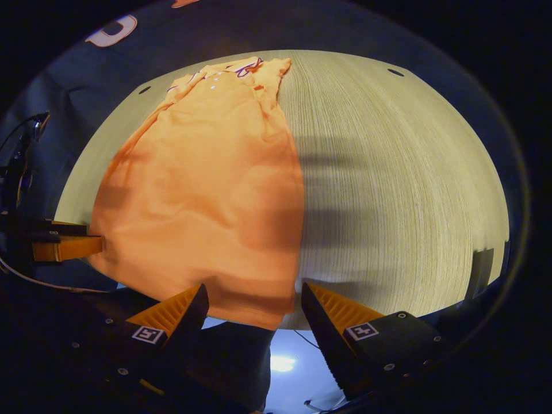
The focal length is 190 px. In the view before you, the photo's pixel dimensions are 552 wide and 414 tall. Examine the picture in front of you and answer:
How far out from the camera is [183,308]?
0.094 meters

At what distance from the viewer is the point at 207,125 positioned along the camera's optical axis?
21.7cm

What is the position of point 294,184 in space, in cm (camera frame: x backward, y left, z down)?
(-17.2, -1.7, -2.3)

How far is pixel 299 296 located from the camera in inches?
5.52

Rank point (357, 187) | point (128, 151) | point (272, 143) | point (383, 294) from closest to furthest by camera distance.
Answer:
point (383, 294) → point (357, 187) → point (272, 143) → point (128, 151)

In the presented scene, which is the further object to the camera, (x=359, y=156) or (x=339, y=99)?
(x=339, y=99)

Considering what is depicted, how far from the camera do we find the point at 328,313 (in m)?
0.094

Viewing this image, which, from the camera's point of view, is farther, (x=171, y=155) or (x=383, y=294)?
(x=171, y=155)

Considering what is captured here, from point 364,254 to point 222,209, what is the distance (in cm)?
13.7

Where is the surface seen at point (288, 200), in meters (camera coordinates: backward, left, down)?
(-0.166, -0.012, -0.006)

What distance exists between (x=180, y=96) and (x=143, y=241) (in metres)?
0.317

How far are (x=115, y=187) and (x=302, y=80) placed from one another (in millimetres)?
379

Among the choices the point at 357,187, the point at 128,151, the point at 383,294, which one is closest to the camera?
the point at 383,294

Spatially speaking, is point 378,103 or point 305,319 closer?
point 305,319

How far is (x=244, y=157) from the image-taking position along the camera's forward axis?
187 millimetres

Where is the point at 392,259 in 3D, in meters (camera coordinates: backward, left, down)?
(-0.138, -0.108, 0.052)

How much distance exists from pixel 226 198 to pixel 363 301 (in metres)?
0.167

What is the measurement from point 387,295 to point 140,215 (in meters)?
0.273

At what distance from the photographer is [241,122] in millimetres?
206

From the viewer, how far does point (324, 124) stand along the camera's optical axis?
0.207 meters

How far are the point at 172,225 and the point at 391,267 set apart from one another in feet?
0.708

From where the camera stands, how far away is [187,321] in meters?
0.087

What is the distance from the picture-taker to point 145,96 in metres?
0.369
